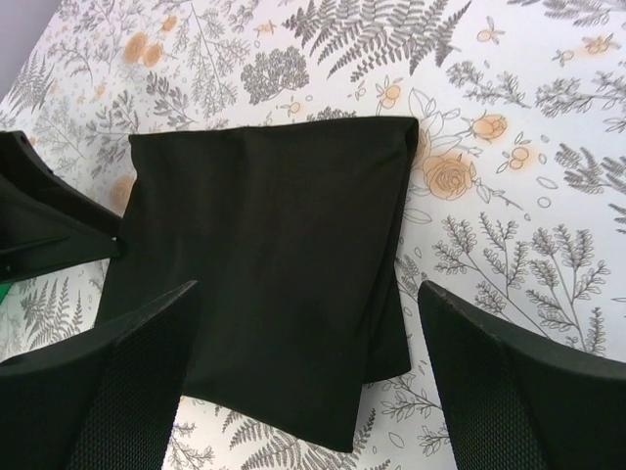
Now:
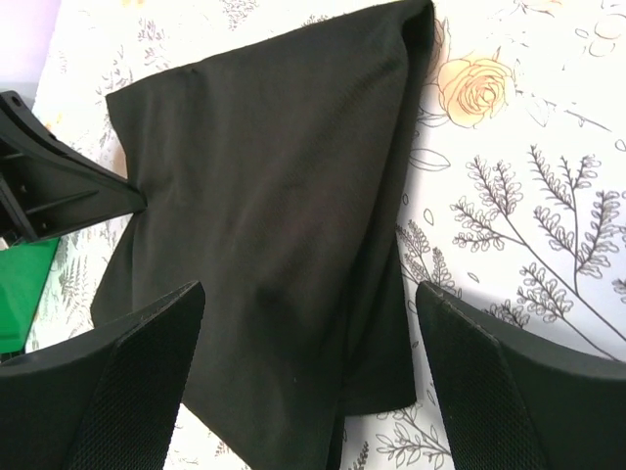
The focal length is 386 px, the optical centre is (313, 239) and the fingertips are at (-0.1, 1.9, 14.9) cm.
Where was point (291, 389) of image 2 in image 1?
[326, 375]
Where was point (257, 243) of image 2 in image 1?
[294, 266]
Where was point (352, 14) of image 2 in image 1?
[366, 118]
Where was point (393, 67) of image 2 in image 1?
[397, 156]
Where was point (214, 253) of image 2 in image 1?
[253, 271]
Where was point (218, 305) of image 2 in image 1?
[261, 313]
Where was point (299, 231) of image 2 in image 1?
[328, 258]
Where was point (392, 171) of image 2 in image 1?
[396, 223]
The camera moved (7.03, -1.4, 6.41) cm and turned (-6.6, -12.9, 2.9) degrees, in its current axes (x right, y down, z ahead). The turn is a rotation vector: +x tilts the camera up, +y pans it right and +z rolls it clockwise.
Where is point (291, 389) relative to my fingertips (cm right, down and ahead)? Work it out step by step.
Same point in image 1: (326, 375)
Lens distortion: small
Without the rotation = (326, 375) rotated by (6.6, 12.9, -2.9) degrees = (419, 327)
Parallax in x = 419 − 291 = 128 px
Pixels from centre = 419 − 313 = 106 px
Depth = (focal length × move right − pixels from centre × move ahead) / parallax = (386 × 7.03 − 106 × 6.41) / 128 = (2713.58 − 679.46) / 128 = 2034.12 / 128 = 15.9 cm
Right of the camera = (x − centre x) × depth / focal length = (291 − 313) × 15.9 / 386 = -0.9 cm
Down from the camera = (y − centre y) × depth / focal length = (389 − 239) × 15.9 / 386 = 6.2 cm
From the fingertips = (right, down, depth) − fingertips = (-0.9, 6.2, 15.9) − (-0.1, 1.9, 14.9) = (-0.8, 4.3, 1.0) cm
Between the fingers? no
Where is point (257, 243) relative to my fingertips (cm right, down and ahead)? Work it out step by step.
Same point in image 1: (294, 266)
Lens distortion: small
Without the rotation = (294, 266) rotated by (6.6, 12.9, -2.9) degrees = (382, 220)
Parallax in x = 382 − 257 = 125 px
Pixels from centre = 382 − 313 = 69 px
Depth = (focal length × move right − pixels from centre × move ahead) / parallax = (386 × 7.03 − 69 × 6.41) / 125 = (2713.58 − 442.29) / 125 = 2271.29 / 125 = 18.2 cm
Right of the camera = (x − centre x) × depth / focal length = (257 − 313) × 18.2 / 386 = -2.6 cm
Down from the camera = (y − centre y) × depth / focal length = (243 − 239) × 18.2 / 386 = 0.2 cm
From the fingertips = (right, down, depth) − fingertips = (-2.6, 0.2, 18.2) − (-0.1, 1.9, 14.9) = (-2.5, -1.7, 3.3) cm
Between the fingers? no
